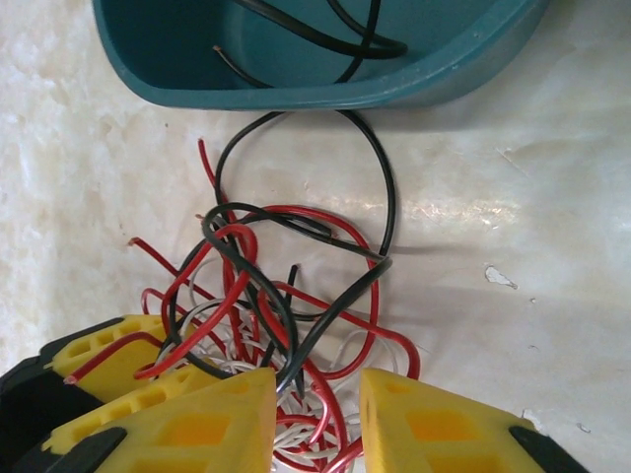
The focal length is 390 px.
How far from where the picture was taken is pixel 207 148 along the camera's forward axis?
21.4 cm

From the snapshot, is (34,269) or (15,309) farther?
(15,309)

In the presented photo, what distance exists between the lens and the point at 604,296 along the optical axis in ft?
0.417

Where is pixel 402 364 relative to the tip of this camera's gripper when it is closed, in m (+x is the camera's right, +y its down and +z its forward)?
(0.037, 0.018, 0.073)

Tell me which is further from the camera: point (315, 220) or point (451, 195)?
point (315, 220)

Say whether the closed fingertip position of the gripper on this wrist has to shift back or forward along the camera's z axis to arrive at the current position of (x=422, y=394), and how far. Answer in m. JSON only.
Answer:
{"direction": "back", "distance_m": 0.018}

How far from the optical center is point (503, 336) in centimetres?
14.4

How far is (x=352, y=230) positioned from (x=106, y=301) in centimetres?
20.5

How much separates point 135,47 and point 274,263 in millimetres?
110

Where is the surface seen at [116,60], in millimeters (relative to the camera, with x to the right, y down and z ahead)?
(-74, -67, 142)

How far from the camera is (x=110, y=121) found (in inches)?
10.15

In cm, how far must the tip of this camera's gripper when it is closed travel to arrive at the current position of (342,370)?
8.6

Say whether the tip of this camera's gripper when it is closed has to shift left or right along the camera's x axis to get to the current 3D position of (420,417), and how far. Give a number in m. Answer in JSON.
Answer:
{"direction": "right", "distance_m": 0.019}

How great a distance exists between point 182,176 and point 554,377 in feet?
0.671

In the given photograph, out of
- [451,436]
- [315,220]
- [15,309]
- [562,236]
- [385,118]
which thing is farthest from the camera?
[15,309]

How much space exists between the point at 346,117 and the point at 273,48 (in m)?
0.052

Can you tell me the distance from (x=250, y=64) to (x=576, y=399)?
19.4 centimetres

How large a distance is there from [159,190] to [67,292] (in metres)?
0.142

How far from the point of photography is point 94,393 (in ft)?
0.607

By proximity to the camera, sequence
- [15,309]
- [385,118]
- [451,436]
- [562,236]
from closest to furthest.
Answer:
[451,436]
[562,236]
[385,118]
[15,309]

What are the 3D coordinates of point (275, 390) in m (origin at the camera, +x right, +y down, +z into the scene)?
(-0.009, 0.034, 0.088)

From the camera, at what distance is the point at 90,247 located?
28.4 centimetres

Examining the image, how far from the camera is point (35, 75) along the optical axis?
30.4 cm

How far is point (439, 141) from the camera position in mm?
150

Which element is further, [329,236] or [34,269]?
[34,269]

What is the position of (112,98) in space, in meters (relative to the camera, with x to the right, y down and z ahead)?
(-0.134, -0.094, 0.254)

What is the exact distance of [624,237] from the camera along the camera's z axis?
12.3 cm
